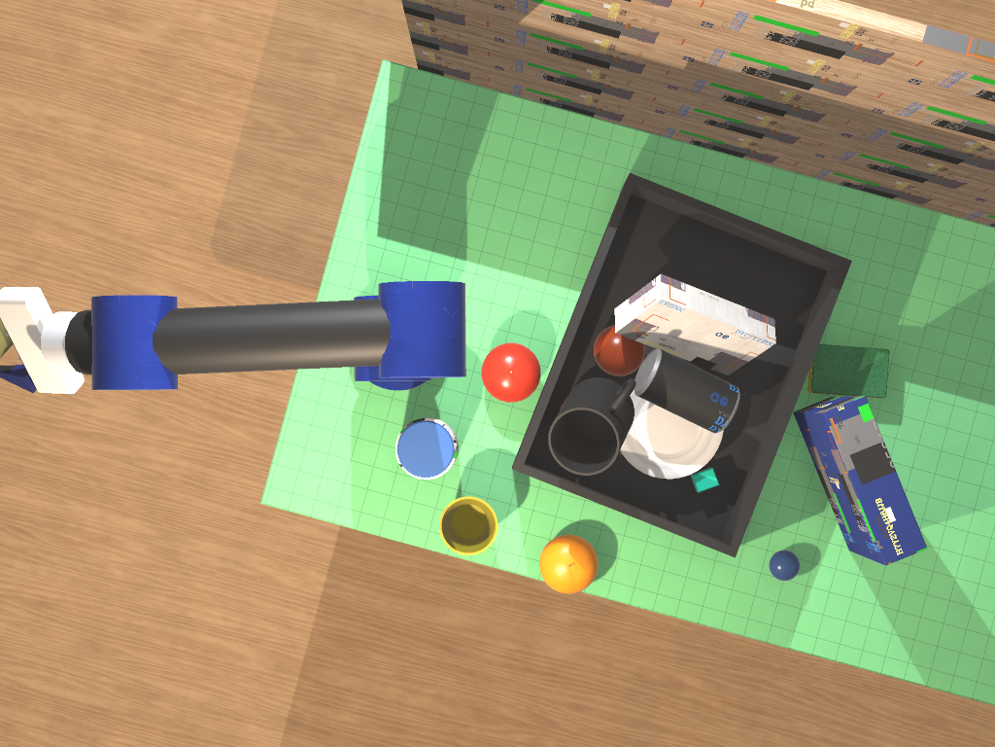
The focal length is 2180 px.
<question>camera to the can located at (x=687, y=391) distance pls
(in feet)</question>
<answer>9.0 ft</answer>
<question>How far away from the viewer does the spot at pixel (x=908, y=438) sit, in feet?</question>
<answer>9.4 ft</answer>
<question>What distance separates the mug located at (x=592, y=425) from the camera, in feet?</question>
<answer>9.1 ft</answer>
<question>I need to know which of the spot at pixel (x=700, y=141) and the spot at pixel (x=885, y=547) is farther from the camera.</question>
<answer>the spot at pixel (x=700, y=141)</answer>
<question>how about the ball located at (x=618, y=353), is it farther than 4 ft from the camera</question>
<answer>yes</answer>
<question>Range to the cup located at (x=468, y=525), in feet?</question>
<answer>9.3 ft</answer>
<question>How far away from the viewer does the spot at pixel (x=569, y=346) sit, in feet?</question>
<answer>9.0 ft</answer>
